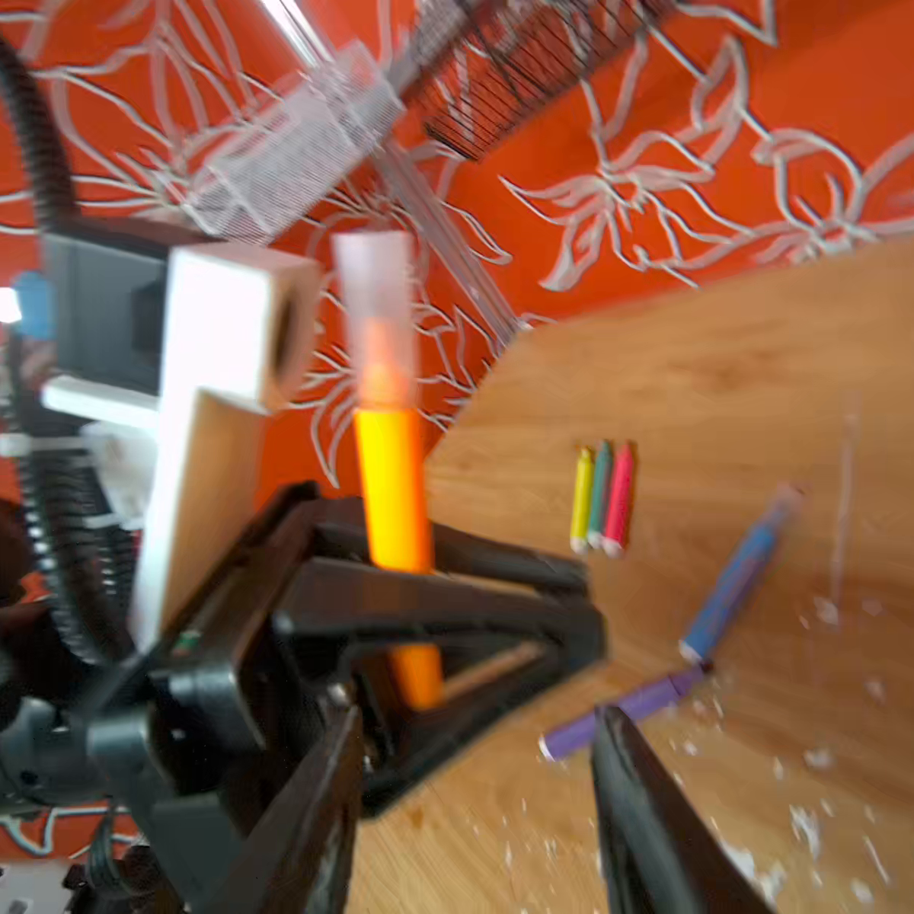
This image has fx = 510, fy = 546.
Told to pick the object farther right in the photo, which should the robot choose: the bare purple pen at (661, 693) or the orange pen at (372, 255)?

the bare purple pen

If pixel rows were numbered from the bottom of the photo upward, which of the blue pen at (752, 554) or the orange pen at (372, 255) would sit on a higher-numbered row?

the orange pen

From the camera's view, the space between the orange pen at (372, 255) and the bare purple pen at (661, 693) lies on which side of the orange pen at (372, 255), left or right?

right

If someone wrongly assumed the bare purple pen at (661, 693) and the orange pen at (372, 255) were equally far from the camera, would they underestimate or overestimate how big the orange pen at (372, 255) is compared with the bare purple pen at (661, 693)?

overestimate

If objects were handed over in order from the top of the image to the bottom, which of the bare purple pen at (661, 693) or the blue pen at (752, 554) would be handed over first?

the blue pen

